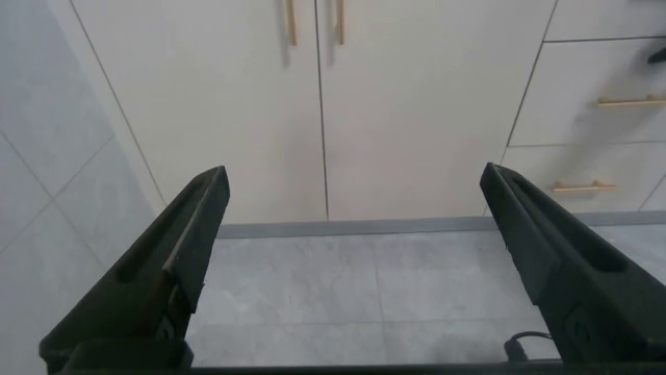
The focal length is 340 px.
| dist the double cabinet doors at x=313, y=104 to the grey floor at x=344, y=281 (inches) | 19.3 |
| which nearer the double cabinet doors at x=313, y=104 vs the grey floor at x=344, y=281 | double cabinet doors |
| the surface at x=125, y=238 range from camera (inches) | 29.5 |
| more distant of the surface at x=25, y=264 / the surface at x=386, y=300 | surface at x=386, y=300 |
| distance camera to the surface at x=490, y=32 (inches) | 24.1 |
